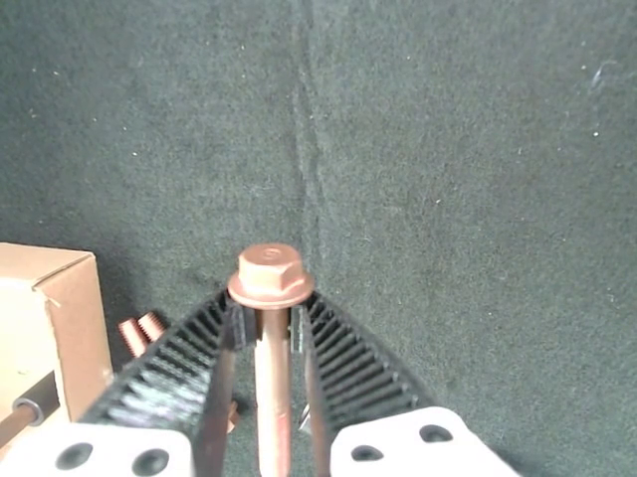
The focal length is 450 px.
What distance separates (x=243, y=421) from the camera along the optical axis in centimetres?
25.1

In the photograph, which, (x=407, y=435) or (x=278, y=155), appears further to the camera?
(x=278, y=155)

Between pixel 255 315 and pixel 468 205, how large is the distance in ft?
0.374

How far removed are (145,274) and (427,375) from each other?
159 mm

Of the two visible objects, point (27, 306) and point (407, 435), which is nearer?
point (407, 435)

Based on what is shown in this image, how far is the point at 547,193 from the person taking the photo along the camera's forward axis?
0.182m

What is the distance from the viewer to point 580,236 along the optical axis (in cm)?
18.2

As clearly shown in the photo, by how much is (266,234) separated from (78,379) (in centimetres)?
13.8

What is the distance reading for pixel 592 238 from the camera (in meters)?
0.181

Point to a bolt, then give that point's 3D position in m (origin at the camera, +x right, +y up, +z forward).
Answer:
[269,286], at (-0.012, -0.012, 0.116)

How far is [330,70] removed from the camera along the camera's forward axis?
7.83 inches

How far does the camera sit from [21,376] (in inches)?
11.66

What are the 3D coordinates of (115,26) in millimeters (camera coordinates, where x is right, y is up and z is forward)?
(-101, 109, 227)

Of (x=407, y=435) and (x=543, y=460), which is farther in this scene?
(x=543, y=460)

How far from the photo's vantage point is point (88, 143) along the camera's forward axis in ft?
0.805

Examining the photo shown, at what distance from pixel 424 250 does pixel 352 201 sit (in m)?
0.040

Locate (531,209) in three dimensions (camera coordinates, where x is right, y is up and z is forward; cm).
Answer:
(8.8, 1.4, 18.5)

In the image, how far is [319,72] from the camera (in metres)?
0.200
